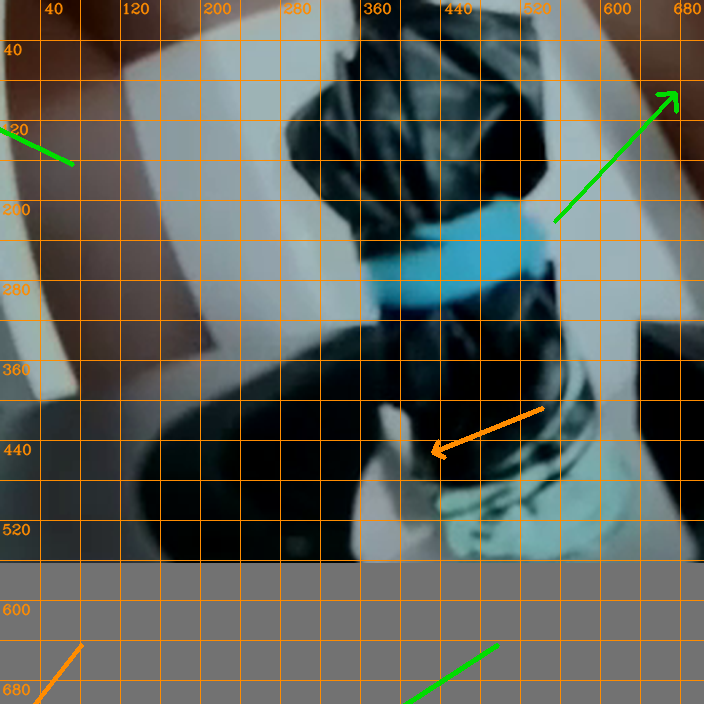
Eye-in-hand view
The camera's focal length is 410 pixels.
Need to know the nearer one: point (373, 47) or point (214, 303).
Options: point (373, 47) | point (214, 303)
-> point (373, 47)
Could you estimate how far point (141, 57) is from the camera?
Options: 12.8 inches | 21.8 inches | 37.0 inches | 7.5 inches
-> 7.5 inches
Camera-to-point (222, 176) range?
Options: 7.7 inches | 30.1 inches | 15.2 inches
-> 7.7 inches
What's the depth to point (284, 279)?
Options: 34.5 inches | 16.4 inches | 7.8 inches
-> 7.8 inches
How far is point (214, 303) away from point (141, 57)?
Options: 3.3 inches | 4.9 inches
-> 4.9 inches
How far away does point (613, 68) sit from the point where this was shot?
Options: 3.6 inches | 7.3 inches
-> 7.3 inches
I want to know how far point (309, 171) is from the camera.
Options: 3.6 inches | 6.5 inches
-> 6.5 inches
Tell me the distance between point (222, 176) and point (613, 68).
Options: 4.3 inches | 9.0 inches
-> 9.0 inches
